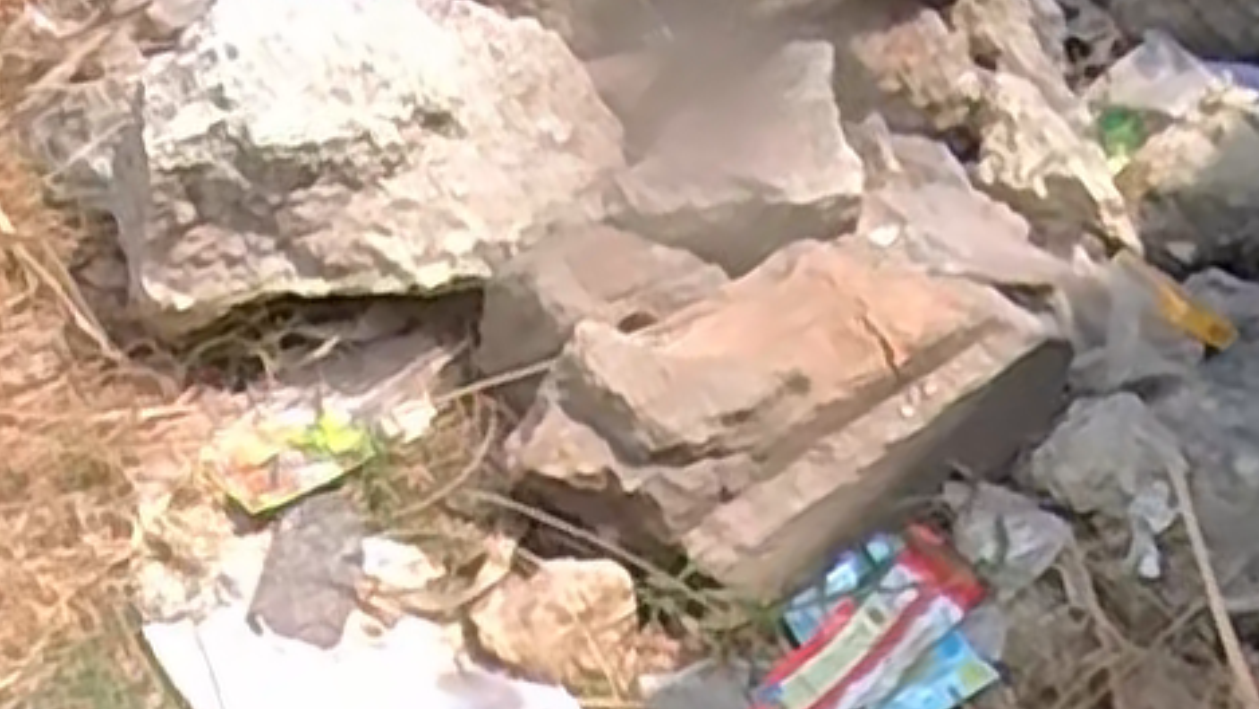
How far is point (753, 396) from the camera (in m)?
0.980
